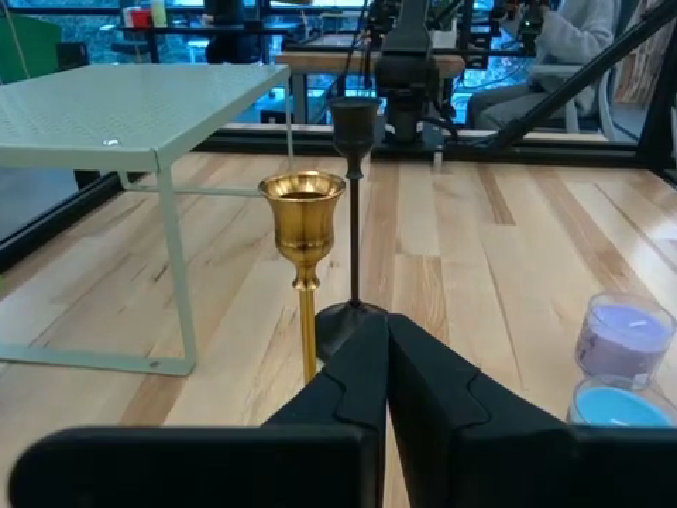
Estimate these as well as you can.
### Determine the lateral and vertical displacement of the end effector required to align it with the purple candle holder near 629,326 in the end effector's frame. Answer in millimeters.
right 178 and down 90

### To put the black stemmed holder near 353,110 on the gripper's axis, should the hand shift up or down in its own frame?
up

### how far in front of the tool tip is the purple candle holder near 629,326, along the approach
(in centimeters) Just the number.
17.2

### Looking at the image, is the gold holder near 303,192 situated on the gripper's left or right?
left

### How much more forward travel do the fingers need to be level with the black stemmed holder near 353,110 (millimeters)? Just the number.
179

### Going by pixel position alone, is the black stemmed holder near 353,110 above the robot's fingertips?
yes

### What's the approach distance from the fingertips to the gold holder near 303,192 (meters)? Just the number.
0.084

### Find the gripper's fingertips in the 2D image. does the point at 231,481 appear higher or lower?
lower

